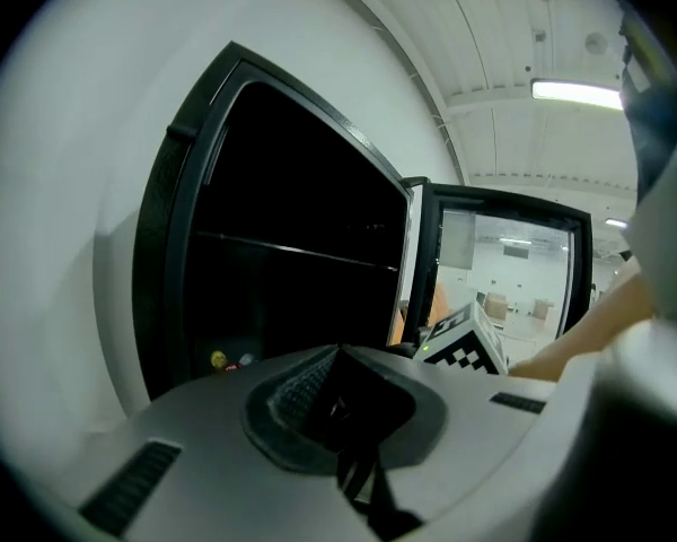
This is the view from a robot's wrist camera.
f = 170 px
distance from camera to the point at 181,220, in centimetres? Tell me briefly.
The range from the camera to the point at 181,220 is 8.2 cm.
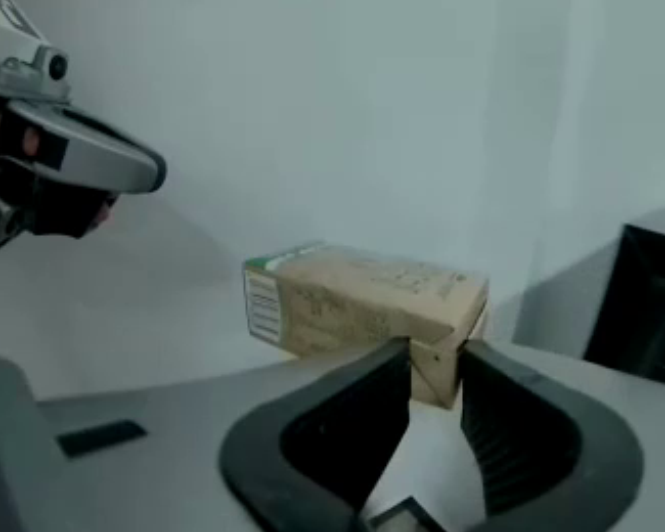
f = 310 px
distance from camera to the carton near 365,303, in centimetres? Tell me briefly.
The range from the camera to the carton near 365,303 is 12.3 cm.
